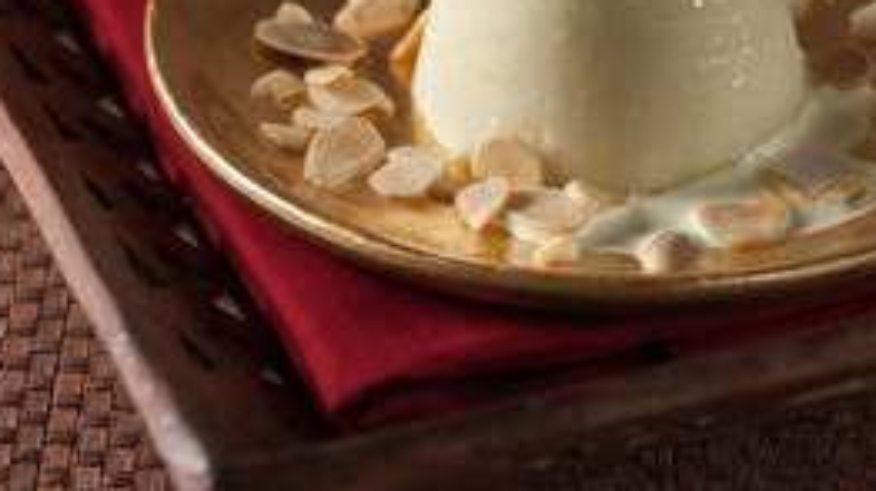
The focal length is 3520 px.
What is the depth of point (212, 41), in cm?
53.3
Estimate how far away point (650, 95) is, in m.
0.51
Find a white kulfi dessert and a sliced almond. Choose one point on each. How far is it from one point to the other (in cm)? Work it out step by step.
White kulfi dessert: pixel (613, 18), depth ≈ 50.4 cm
Sliced almond: pixel (309, 41), depth ≈ 53.4 cm
Difference in the image plane ≈ 4.5 cm
Depth difference = 53.4 - 50.4 = 3.0 cm
Straight-line distance = √(difference in the image plane² + depth difference²) = √(4.5² + 3.0²) = 5.4 cm
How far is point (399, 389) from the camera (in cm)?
47.8
